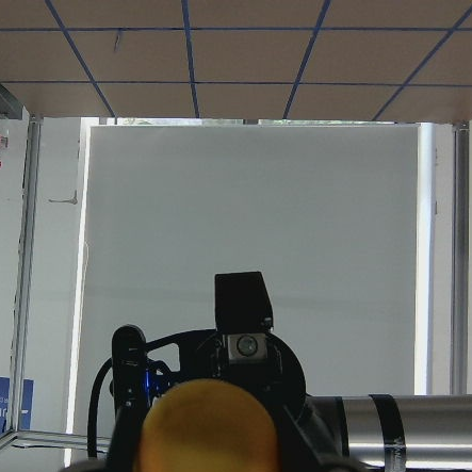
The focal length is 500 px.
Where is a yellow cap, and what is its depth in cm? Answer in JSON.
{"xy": [209, 455], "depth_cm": 13.1}
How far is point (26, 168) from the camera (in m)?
1.395
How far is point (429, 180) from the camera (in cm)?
237.4
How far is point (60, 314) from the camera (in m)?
2.545
